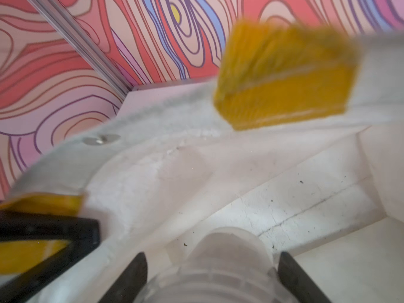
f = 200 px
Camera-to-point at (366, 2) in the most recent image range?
About 29.2 cm.
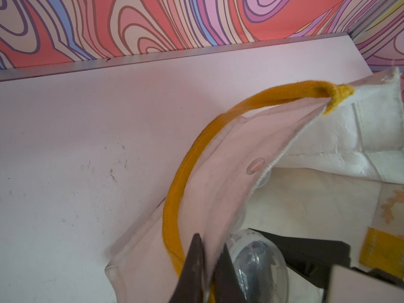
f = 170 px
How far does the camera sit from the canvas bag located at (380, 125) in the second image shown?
About 16.0 cm.
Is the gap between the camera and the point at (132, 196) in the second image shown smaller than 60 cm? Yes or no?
Yes.
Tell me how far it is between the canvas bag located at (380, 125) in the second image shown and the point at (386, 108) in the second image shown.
About 1.7 cm.
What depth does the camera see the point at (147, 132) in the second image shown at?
About 32.9 cm.
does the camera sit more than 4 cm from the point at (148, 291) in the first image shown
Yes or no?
Yes.
